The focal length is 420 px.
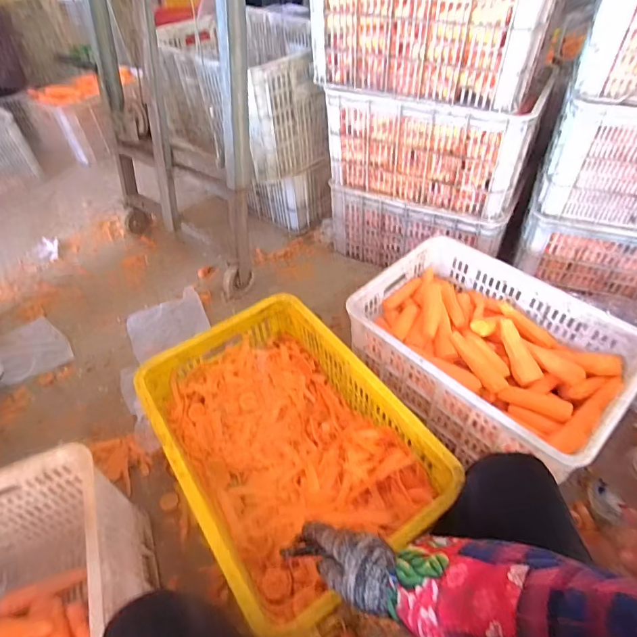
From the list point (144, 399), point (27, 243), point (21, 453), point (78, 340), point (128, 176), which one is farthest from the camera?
point (27, 243)

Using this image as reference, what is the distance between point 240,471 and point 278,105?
93.9 cm

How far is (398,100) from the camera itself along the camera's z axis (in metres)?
0.99

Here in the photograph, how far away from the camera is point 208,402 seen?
0.84m

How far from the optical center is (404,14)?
34.32 inches

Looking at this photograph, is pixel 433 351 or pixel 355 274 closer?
pixel 433 351

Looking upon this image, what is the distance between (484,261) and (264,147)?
673 millimetres

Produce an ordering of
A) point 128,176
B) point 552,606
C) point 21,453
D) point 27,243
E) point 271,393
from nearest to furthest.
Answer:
point 552,606
point 271,393
point 21,453
point 128,176
point 27,243

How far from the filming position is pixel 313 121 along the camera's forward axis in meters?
1.24

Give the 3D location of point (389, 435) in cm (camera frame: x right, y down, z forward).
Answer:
(12.9, 21.3, 76.7)

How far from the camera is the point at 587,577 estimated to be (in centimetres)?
31.4

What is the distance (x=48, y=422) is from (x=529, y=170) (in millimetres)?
1503

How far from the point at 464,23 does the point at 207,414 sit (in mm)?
925

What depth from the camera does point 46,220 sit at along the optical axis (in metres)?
1.75

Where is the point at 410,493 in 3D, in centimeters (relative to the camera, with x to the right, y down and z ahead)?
(15.1, 28.6, 68.5)

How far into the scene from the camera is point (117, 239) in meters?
1.60

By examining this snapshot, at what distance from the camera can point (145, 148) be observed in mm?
1258

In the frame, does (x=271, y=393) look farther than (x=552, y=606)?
Yes

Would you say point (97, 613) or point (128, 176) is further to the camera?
point (128, 176)

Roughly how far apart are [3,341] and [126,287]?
376 mm

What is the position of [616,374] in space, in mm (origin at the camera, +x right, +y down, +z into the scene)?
(606, 113, 855)

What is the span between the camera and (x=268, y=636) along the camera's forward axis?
1.668 ft

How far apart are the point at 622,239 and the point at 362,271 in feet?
2.34
